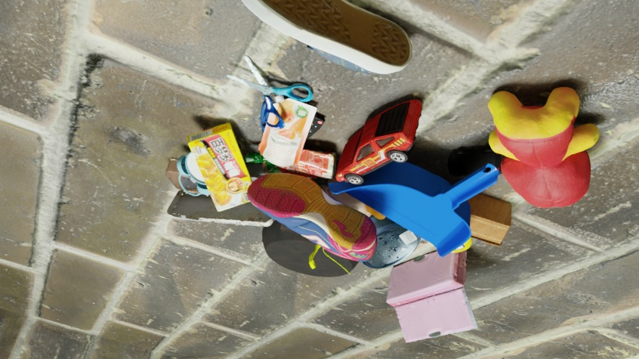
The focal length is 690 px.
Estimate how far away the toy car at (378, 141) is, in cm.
104.1
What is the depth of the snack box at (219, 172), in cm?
117.8
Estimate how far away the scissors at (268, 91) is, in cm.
101.7
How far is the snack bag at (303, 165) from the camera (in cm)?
117.0
